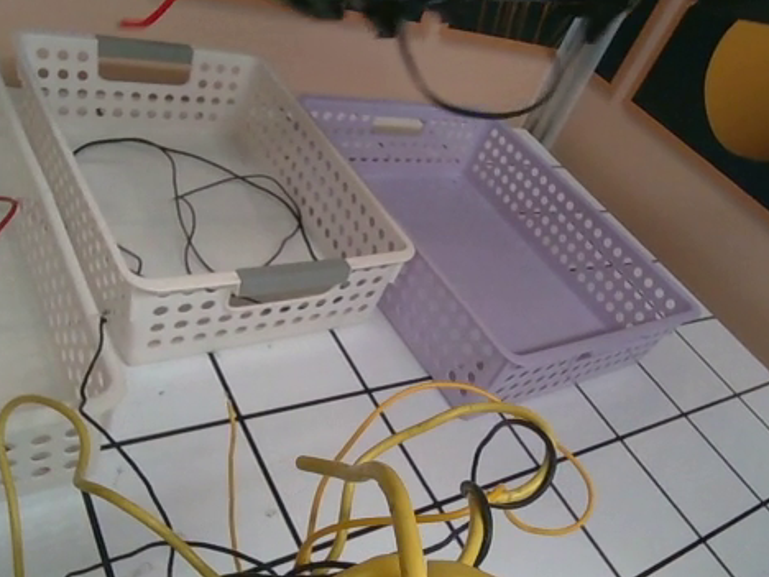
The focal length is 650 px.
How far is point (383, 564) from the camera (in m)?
0.088
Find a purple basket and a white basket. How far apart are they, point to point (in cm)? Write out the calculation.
Purple basket: pixel (524, 296), depth: about 63.8 cm
White basket: pixel (232, 114), depth: about 62.4 cm
Difference across the image: about 33.3 cm
Depth difference = 63.8 - 62.4 = 1.4 cm
Distance = sqrt(difference across the image^2 + depth difference^2) = sqrt(33.3^2 + 1.4^2) = 33.3 cm
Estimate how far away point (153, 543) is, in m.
0.345
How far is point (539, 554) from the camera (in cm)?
43.4
